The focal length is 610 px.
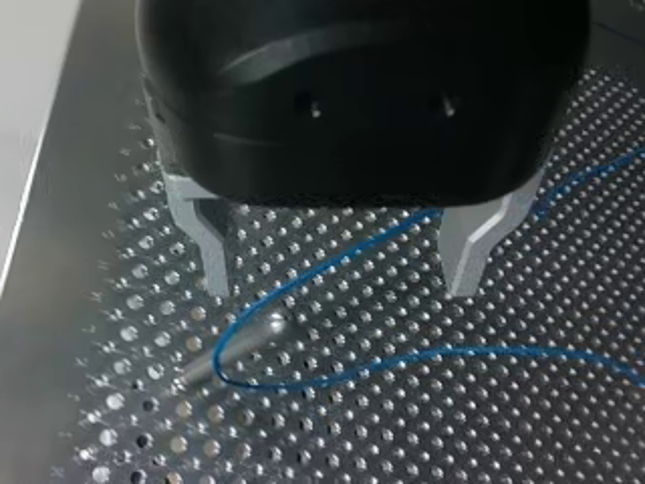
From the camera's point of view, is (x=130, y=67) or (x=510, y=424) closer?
(x=130, y=67)

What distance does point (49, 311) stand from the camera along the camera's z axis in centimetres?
34.6

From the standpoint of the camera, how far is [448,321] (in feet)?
1.543

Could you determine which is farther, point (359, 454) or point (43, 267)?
point (359, 454)

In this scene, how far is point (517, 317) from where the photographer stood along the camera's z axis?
499mm

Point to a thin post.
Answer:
(236,349)

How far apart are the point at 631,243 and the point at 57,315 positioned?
0.506 meters

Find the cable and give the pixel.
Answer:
[319,382]

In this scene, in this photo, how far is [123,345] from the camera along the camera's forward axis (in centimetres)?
35.8

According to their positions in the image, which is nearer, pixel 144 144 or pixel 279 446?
pixel 279 446

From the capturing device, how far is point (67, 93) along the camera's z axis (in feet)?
1.292

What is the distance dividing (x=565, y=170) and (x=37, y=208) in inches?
17.90

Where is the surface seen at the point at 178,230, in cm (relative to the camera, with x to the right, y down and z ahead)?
(-9.4, -0.7, 39.6)

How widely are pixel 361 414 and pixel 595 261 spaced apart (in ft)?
0.921

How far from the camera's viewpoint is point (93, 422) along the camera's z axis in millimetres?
337

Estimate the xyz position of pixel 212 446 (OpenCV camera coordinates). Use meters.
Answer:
(-0.066, 0.123, 0.362)

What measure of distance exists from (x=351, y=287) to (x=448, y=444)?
130 millimetres

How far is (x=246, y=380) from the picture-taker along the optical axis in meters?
0.384

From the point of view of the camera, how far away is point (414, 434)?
16.74 inches
